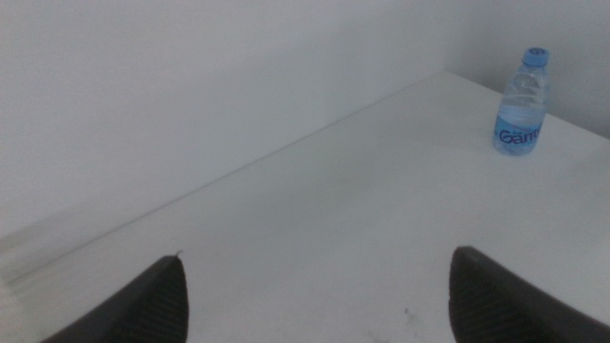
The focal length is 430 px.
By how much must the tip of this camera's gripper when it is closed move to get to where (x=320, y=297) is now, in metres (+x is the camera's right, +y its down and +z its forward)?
(0.009, 0.120, 0.397)

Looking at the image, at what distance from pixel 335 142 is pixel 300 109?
0.08m

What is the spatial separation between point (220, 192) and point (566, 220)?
0.49m

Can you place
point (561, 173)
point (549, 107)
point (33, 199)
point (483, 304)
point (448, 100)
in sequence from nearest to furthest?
point (483, 304) → point (33, 199) → point (561, 173) → point (448, 100) → point (549, 107)

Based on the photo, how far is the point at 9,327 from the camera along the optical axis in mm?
403

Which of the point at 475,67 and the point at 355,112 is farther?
the point at 475,67

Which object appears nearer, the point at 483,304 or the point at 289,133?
the point at 483,304

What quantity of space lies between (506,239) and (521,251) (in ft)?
0.07

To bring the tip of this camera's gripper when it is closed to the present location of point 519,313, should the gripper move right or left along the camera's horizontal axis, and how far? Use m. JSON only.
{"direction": "right", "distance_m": 0.037}

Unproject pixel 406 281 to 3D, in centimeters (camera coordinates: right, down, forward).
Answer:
(11.6, 13.0, 52.0)

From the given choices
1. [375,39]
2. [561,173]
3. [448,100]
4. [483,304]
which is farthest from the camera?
[448,100]

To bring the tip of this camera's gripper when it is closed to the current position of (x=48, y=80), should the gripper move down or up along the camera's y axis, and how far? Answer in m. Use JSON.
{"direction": "up", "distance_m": 0.133}

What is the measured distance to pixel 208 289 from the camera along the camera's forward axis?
0.54m

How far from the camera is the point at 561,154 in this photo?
658 millimetres

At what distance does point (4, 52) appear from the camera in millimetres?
447

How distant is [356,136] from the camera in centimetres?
74.6

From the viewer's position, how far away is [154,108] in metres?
0.58

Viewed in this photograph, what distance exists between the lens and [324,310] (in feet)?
1.65

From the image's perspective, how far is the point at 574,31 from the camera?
2.609ft

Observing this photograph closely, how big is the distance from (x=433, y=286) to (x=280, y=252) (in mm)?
197

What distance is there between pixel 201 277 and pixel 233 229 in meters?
0.09

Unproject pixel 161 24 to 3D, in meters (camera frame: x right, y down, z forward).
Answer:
(-0.179, -0.181, 0.524)

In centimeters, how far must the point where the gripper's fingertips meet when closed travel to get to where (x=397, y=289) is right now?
42.2

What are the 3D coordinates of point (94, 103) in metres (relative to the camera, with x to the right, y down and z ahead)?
(-0.262, -0.086, 0.528)

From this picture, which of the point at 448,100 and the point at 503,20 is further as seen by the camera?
the point at 503,20

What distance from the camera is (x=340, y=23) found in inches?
26.68

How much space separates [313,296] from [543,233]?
0.998 ft
